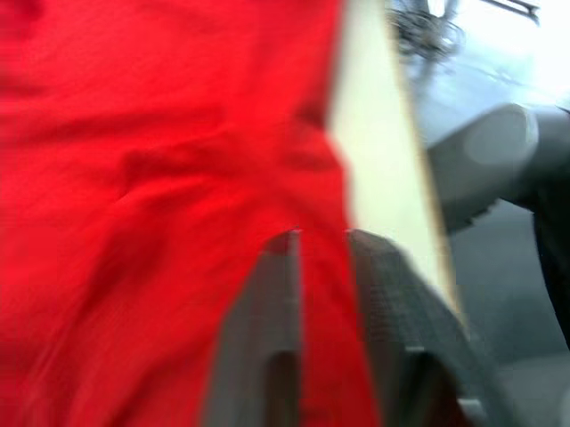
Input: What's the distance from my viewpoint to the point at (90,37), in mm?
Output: About 226 millimetres.
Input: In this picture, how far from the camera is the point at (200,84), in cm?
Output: That's 19.4 centimetres.
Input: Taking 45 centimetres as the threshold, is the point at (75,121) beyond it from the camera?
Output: No.
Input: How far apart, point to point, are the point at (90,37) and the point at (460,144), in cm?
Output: Approximately 31.9 centimetres.
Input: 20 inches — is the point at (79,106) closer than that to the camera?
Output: Yes.
